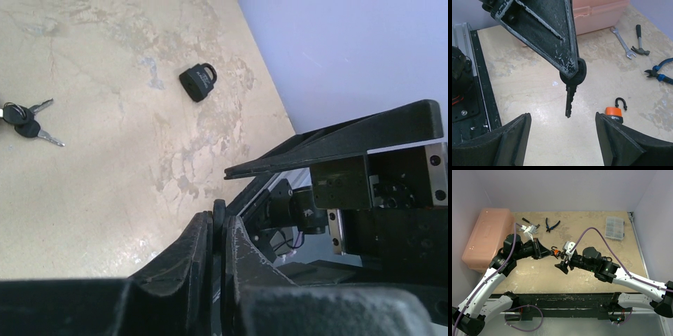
I'd like to know the distance between the surface at column 96, row 68 and the small black padlock located at column 199, row 81.
Answer: 170 millimeters
Need depth of the small black padlock located at column 199, row 81 from the camera.
Answer: 528 millimeters
In this picture, how far from the camera is the surface at column 326, row 186?
Answer: 204 millimeters
